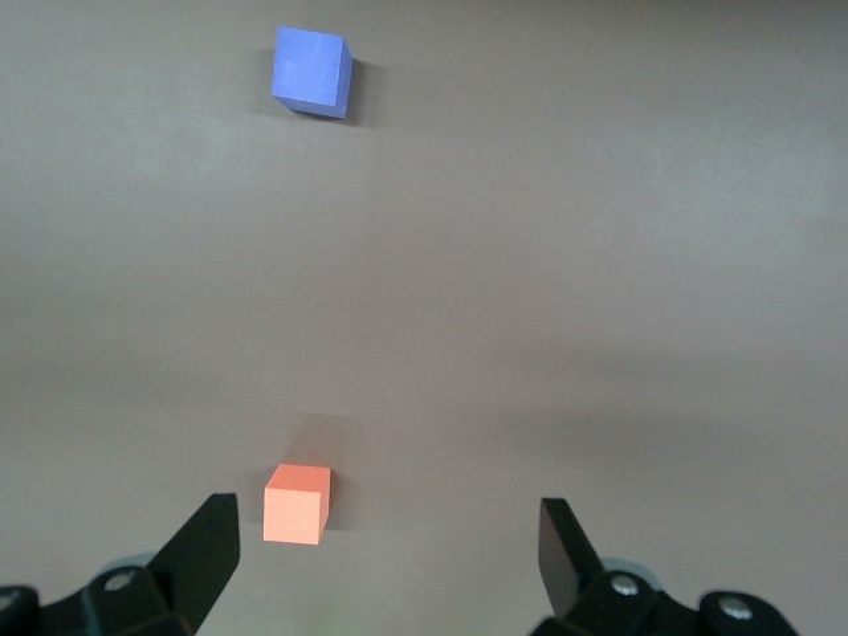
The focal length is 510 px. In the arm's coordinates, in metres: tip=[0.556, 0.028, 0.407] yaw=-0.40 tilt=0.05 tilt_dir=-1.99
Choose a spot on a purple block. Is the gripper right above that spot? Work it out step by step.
Purple block: pixel (312, 72)
Going straight down, the gripper lands at: (414, 311)
Offset right in the image ≈ -0.089 m
Offset up in the image ≈ 0.232 m
Image right, in the arm's axes = (cos(yaw), sin(yaw)) = (cos(-0.40), sin(-0.40)) = (0.921, -0.389)
Image up, in the arm's axes = (-sin(yaw), cos(yaw)) = (0.389, 0.921)
Move = offset right × image right + offset up × image up = -0.089 × (0.921, -0.389) + 0.232 × (0.389, 0.921) = (0.008, 0.248) m
New position = tip + move = (0.556, 0.028) + (0.008, 0.248) = (0.564, 0.276) m
Distance to move = √(0.008² + 0.248²) = 0.248 m
Lined up (within 0.02 m)? 0.248 ≥ 0.02, so no
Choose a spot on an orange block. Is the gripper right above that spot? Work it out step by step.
Orange block: pixel (296, 504)
Going straight down, the gripper lands at: (414, 311)
Offset right in the image ≈ -0.128 m
Offset up in the image ≈ -0.200 m
Image right, in the arm's axes = (cos(yaw), sin(yaw)) = (cos(-0.40), sin(-0.40)) = (0.921, -0.389)
Image up, in the arm's axes = (-sin(yaw), cos(yaw)) = (0.389, 0.921)
Move = offset right × image right + offset up × image up = -0.128 × (0.921, -0.389) + (-0.200) × (0.389, 0.921) = (-0.196, -0.134) m
New position = tip + move = (0.556, 0.028) + (-0.196, -0.134) = (0.360, -0.106) m
Distance to move = √((-0.196)² + (-0.134)²) = 0.237 m
Lined up (within 0.02 m)? 0.237 ≥ 0.02, so no
